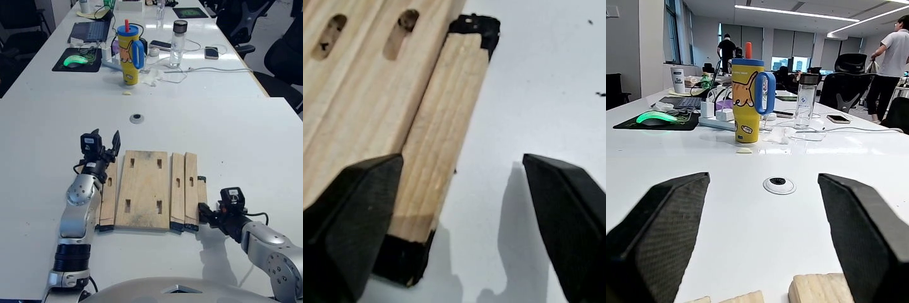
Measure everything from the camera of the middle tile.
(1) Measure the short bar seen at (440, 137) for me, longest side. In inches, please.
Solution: 6.2
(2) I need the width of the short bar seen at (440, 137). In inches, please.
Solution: 1.1
